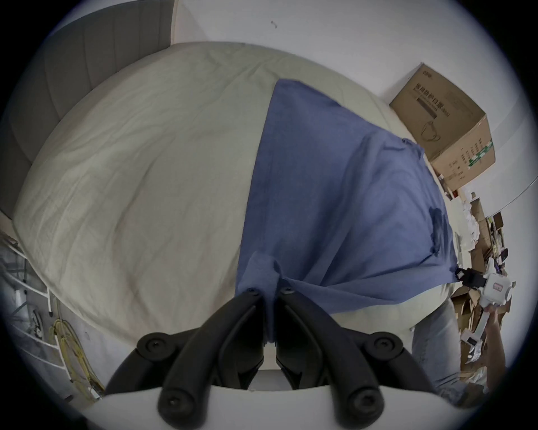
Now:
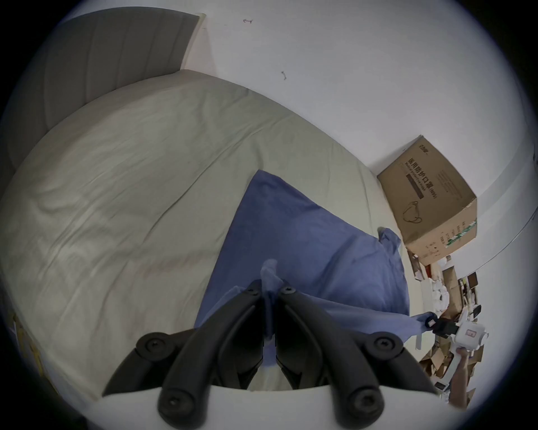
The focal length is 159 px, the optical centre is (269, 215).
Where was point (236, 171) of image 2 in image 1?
[259, 82]
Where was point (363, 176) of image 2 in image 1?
[375, 101]
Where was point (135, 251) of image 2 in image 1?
[182, 131]
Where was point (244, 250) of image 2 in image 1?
[285, 121]
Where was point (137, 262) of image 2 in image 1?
[184, 137]
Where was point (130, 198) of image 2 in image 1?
[170, 105]
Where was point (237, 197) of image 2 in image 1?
[267, 94]
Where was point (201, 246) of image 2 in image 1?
[245, 119]
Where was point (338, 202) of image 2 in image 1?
[356, 108]
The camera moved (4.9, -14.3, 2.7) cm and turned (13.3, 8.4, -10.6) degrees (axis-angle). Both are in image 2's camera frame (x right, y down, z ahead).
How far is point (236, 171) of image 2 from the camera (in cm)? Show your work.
In image 1: (259, 82)
Lens distortion: too large to triangulate
Depth by eye ≈ 31.0 cm
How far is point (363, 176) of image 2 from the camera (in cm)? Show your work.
In image 1: (375, 101)
Lens distortion: too large to triangulate
Depth by eye ≈ 76.2 cm
